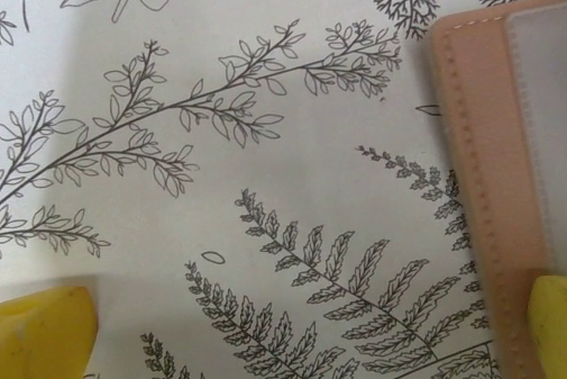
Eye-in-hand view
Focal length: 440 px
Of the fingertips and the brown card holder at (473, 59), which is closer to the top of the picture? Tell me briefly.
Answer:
The brown card holder at (473, 59) is nearer the top of the picture than the fingertips.
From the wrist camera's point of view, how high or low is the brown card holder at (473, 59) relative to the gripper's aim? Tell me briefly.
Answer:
Roughly 4.6 cm up.
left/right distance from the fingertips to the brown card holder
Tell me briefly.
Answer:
Around 3.7 cm right.
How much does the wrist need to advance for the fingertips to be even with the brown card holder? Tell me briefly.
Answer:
2.7 cm from the fingertips.
